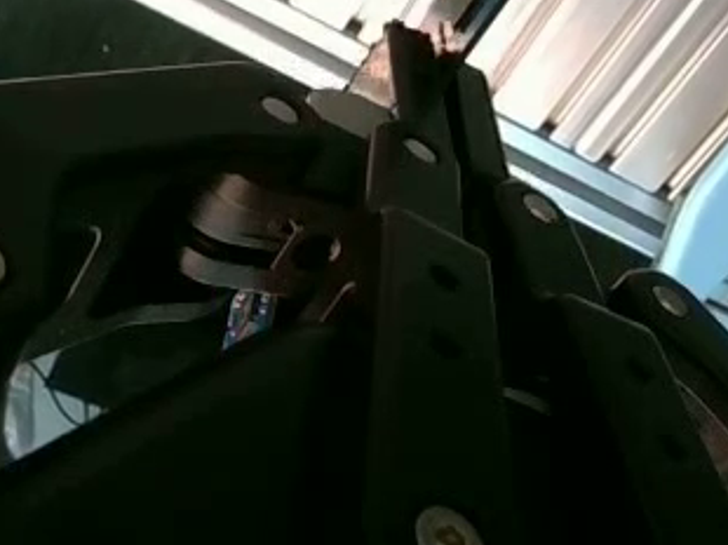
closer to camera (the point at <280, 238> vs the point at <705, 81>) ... The point at <280, 238>.
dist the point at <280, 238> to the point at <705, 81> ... 16 inches.
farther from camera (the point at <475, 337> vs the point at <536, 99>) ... The point at <536, 99>.
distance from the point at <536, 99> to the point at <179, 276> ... 16 inches.
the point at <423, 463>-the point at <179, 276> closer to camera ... The point at <423, 463>.
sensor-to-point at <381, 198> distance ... 4 inches.
